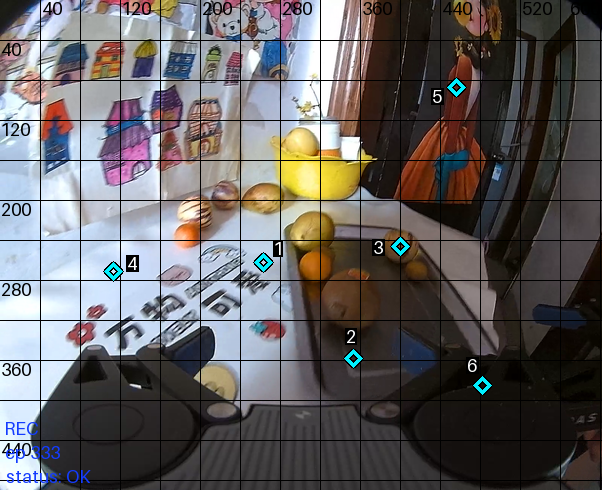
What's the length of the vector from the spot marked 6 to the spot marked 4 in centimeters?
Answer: 34.2
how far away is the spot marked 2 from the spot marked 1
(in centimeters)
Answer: 16.4
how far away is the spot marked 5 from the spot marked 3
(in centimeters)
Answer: 86.5
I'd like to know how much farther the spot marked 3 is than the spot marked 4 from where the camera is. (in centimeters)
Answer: 8.6
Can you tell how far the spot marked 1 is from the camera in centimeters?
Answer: 33.8
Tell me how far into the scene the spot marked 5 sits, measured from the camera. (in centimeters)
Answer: 76.8
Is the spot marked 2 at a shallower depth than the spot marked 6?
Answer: No
